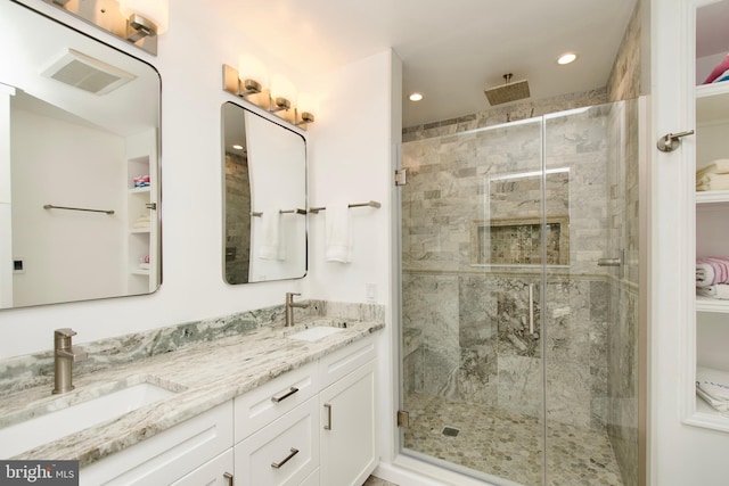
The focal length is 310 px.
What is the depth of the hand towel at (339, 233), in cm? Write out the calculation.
Edges: (338, 203), (338, 262)
Actual size ≈ 37.9 cm
Size in the image = 262 - 203 = 59 px
Depth = focal length × actual size / size in the image = 310 × 37.9 / 59 = 199.1 cm
